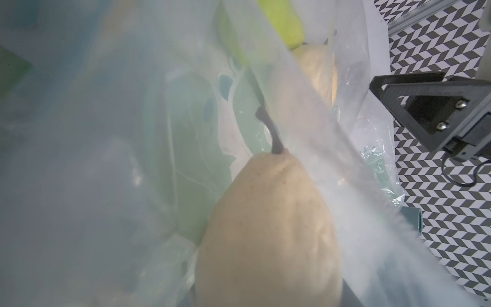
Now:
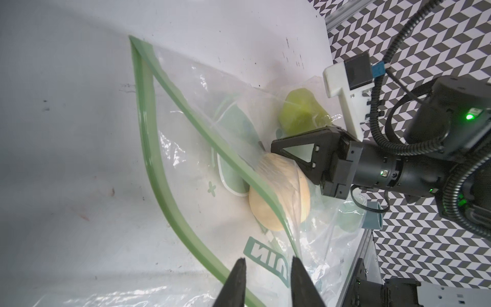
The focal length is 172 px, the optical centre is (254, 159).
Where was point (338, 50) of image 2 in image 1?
[396, 56]
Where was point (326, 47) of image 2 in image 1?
[386, 51]
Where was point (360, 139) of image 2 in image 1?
moved
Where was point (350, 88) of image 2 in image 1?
moved
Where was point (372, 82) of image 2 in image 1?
moved
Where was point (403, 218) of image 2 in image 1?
[444, 235]
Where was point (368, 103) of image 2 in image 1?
moved
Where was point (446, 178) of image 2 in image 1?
moved
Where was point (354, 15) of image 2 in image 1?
[423, 21]
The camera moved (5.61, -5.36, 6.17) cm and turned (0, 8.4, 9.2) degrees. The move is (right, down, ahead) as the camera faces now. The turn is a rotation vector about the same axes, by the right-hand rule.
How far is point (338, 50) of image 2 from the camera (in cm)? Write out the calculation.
Match in image 1: (396, 56)
Lens distortion: small, but non-square pixels can throw off triangulation
Estimated depth: about 62.8 cm
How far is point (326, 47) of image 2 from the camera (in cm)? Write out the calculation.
Match in image 1: (386, 51)
Lens distortion: small, but non-square pixels can throw off triangulation
Estimated depth: about 60.9 cm
